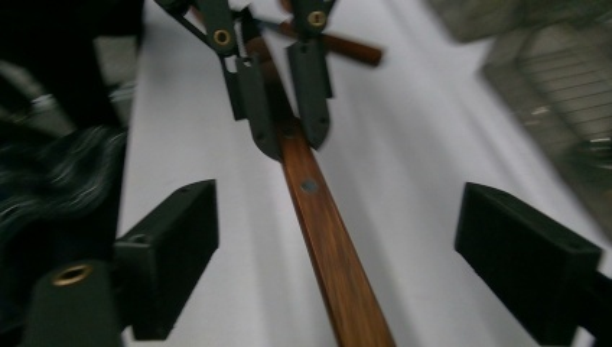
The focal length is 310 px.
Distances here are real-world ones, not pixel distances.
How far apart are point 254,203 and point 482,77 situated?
18.9 centimetres

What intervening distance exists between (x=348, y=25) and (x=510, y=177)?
7.37 inches

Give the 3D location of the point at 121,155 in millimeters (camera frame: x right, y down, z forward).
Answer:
(-168, -16, 285)

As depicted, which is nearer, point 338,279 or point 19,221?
point 338,279

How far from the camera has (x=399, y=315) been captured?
0.153 metres

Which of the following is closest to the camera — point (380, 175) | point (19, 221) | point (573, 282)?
point (573, 282)

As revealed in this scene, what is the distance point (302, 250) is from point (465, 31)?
8.42 inches

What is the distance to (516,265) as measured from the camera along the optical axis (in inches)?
2.89

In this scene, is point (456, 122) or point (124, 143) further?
point (124, 143)

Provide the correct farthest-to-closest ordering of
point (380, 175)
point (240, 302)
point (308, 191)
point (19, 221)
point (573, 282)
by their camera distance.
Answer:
point (19, 221), point (380, 175), point (240, 302), point (308, 191), point (573, 282)

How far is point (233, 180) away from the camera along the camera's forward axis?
20.5 centimetres

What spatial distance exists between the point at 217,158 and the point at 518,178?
0.191 m

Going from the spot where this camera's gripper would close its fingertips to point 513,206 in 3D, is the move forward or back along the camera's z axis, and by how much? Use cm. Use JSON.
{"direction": "back", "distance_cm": 3.4}

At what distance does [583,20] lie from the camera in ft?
0.780

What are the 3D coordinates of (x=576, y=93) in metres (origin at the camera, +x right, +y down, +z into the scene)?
(0.191, -0.056, 0.219)

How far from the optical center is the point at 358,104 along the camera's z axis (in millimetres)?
231

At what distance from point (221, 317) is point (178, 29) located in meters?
0.270

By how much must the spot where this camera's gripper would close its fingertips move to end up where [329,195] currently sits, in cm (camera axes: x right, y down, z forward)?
(0.0, 0.1, -0.1)

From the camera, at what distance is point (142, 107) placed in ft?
0.818

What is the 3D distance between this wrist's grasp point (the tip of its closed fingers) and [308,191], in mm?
8

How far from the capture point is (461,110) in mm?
219

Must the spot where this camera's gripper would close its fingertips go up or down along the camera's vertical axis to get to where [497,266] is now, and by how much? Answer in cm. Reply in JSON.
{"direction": "down", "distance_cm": 1.7}

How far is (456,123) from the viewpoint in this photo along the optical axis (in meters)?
0.214

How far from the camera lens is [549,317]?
0.065 metres

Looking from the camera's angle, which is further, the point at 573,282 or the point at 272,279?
the point at 272,279

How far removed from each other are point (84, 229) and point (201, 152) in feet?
0.419

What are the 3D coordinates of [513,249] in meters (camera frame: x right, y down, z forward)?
(0.049, 0.018, 0.074)
